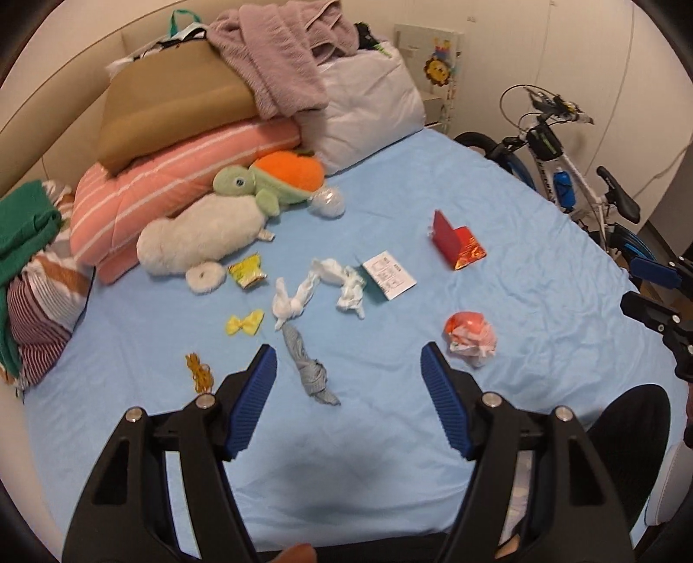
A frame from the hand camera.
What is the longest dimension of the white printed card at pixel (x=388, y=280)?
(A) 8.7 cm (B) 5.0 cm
A
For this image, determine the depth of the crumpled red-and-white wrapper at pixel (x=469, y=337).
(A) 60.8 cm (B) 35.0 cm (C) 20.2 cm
B
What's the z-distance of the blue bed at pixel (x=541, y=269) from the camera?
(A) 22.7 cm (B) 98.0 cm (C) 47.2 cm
C
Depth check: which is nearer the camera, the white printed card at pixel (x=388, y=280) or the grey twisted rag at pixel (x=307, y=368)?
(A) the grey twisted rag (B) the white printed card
A
